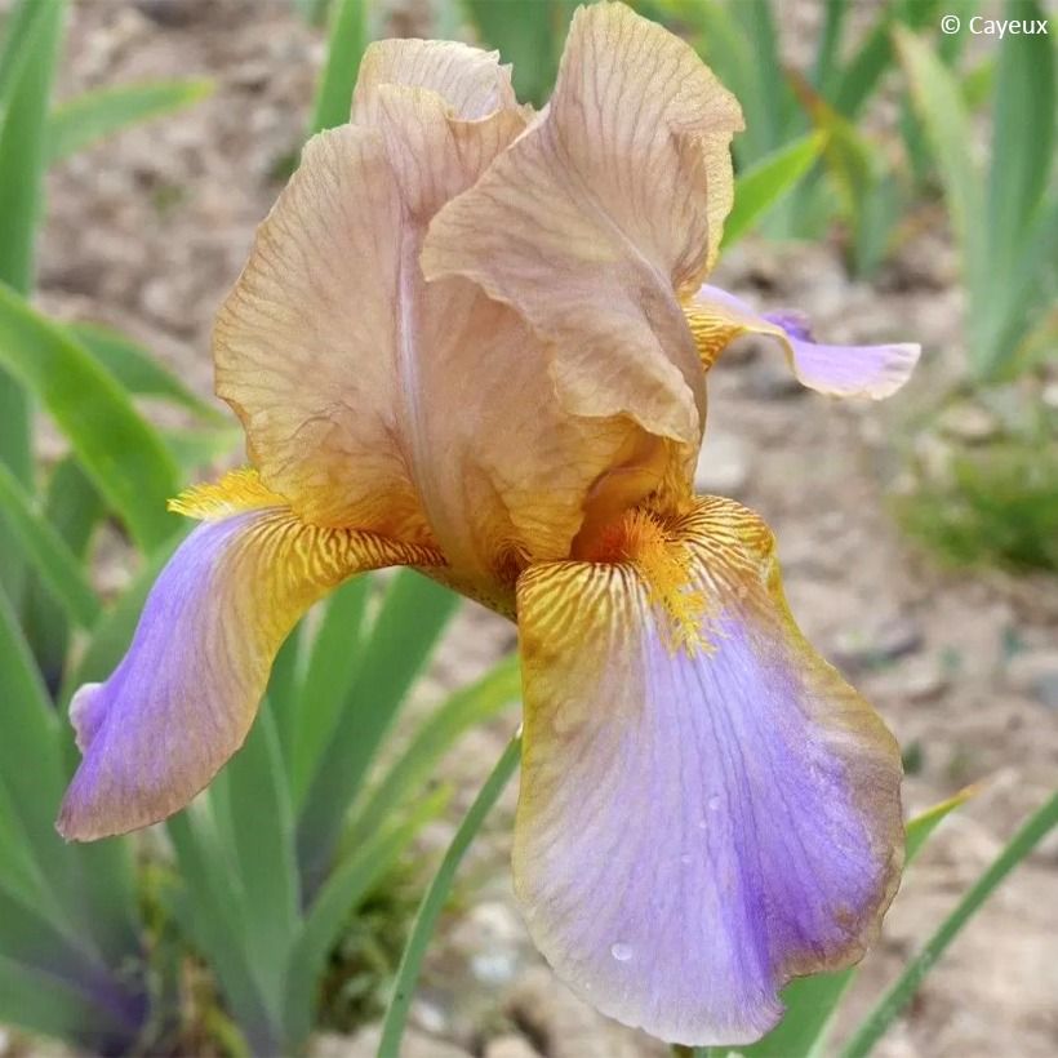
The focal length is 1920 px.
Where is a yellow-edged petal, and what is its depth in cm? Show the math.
Location: (205, 653)
Opposite edges: (71, 839), (298, 519)
Size in the image = √((298 - 71)² + (839 - 519)²) = 392 px
Physical size ≈ 6.3 cm
Depth = focal length · physical size / size in the image = 1920 · 6.3 / 392 = 30.9 cm
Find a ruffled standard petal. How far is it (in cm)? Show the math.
Location: (401, 339)
Opposite edges: (370, 49), (459, 587)
Size in the image = √((459 - 370)² + (587 - 49)²) = 545 px
Physical size ≈ 8.5 cm
Depth = focal length · physical size / size in the image = 1920 · 8.5 / 545 = 29.9 cm
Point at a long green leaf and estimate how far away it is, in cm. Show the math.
Location: (370, 710)
Opposite edges: (306, 888), (427, 581)
Size in the image = √((427 - 306)² + (888 - 581)²) = 330 px
Physical size ≈ 6.8 cm
Depth = focal length · physical size / size in the image = 1920 · 6.8 / 330 = 39.6 cm
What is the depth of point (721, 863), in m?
0.28
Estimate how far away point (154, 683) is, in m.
0.30
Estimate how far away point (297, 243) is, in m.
0.30
